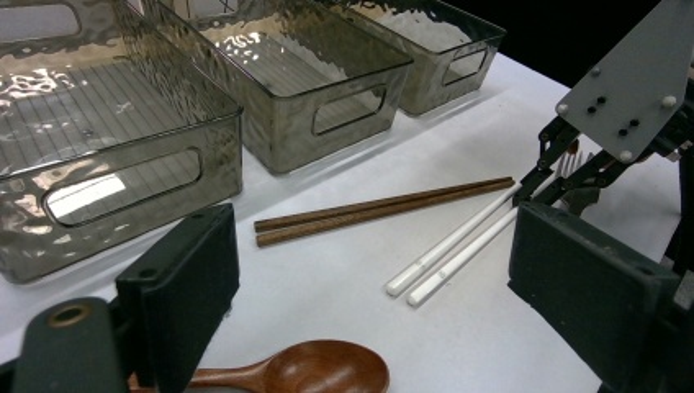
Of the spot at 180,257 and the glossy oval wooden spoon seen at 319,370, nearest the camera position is the spot at 180,257.
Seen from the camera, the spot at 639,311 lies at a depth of 2.4 in.
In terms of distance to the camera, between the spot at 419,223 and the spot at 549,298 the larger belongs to the spot at 419,223.
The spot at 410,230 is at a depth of 11.2 in.
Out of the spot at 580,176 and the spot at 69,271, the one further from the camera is the spot at 580,176.
